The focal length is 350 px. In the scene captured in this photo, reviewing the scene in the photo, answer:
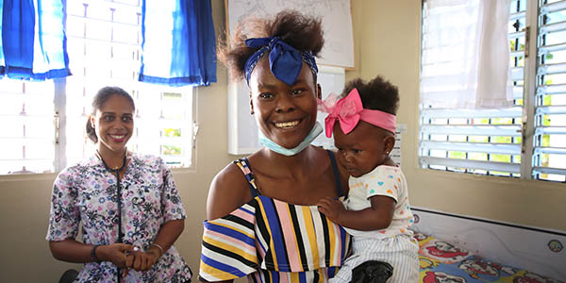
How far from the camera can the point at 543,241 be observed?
2320 mm

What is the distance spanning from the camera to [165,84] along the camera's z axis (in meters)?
2.79

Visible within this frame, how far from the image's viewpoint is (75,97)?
8.54ft

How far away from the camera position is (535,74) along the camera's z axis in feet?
7.89

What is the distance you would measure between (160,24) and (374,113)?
205 cm

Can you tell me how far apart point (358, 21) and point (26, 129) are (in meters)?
3.11

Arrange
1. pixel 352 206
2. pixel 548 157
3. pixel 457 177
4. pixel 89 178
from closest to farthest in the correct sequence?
pixel 352 206
pixel 89 178
pixel 548 157
pixel 457 177

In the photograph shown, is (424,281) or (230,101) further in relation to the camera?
(230,101)

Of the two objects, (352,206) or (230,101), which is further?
(230,101)

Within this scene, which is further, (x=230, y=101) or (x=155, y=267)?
(x=230, y=101)

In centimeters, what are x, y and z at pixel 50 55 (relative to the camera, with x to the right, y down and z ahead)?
(-154, -57, 234)

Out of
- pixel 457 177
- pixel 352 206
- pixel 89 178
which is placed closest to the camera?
pixel 352 206

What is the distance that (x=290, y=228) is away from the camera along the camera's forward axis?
1189mm

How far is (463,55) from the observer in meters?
2.74

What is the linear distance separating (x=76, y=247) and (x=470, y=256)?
102 inches

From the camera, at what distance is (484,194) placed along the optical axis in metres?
2.68

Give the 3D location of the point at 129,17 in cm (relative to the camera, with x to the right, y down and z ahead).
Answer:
(-120, -97, 277)

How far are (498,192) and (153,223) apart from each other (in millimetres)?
2409

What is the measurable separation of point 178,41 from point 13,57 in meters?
1.08

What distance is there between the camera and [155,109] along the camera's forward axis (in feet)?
9.63

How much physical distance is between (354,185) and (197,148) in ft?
6.56

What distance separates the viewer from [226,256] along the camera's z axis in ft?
3.76

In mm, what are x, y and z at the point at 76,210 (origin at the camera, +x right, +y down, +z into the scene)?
(-1162, 391, 2000)
